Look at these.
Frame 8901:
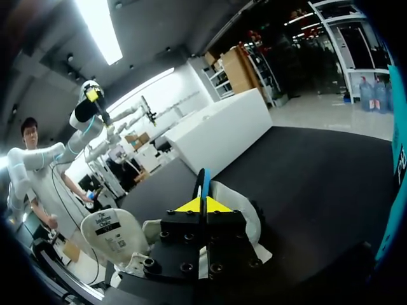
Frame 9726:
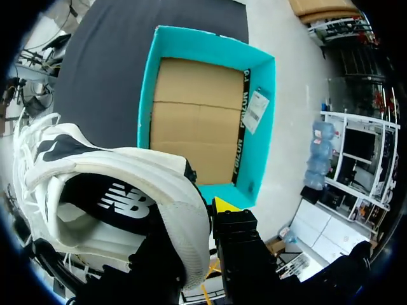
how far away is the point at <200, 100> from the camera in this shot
14.6 inches

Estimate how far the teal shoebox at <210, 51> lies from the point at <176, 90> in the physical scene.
5.7 inches

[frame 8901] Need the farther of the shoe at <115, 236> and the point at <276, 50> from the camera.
the point at <276, 50>

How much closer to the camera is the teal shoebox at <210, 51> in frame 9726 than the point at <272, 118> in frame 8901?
82.3 inches

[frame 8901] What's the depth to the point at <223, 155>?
14.3 inches

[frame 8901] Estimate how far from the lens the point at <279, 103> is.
104.9 inches

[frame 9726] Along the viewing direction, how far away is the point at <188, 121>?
14.9 inches

